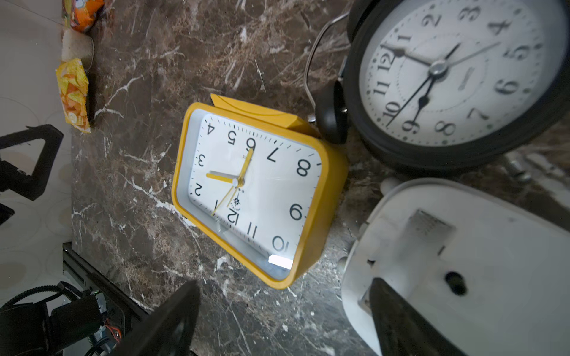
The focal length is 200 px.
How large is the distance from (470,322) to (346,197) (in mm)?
84

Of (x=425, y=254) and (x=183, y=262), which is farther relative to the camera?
(x=183, y=262)

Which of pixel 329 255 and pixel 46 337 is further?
pixel 46 337

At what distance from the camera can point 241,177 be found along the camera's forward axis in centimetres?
16.2

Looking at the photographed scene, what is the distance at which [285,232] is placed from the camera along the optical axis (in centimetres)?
14.3

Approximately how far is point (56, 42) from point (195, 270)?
708mm

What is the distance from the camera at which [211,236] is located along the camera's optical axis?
166 mm

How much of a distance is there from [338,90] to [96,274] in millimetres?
570

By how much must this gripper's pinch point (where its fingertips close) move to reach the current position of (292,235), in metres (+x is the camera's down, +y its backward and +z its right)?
(-0.012, -0.045, 0.006)

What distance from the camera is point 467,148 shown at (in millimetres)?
77

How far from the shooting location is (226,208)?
0.573 ft

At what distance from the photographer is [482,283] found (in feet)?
0.263

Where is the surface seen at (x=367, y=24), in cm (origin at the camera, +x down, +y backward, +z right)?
(-6.8, -9.6, 4.1)

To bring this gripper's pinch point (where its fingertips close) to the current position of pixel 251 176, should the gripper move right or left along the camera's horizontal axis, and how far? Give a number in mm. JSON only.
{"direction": "left", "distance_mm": 27}

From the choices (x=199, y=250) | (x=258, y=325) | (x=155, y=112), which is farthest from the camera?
(x=155, y=112)

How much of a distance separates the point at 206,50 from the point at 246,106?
0.137 meters

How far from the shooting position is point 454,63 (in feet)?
0.283

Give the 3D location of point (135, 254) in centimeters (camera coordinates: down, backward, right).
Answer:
(11.9, -32.6, -24.2)

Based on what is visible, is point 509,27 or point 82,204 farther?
point 82,204

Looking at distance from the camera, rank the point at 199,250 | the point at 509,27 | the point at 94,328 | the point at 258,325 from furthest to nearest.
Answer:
the point at 94,328
the point at 199,250
the point at 258,325
the point at 509,27

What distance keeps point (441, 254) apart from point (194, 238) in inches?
9.52

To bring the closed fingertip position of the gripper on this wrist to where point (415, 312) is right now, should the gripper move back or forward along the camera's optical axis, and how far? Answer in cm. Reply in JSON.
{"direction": "back", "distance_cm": 2.4}

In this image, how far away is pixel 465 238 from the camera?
8.4 centimetres

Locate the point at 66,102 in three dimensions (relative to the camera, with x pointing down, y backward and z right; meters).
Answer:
(-0.138, -0.398, -0.435)

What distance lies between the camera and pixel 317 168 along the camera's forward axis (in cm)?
12.9

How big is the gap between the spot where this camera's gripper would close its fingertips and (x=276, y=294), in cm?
10.0

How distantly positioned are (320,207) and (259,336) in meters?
0.154
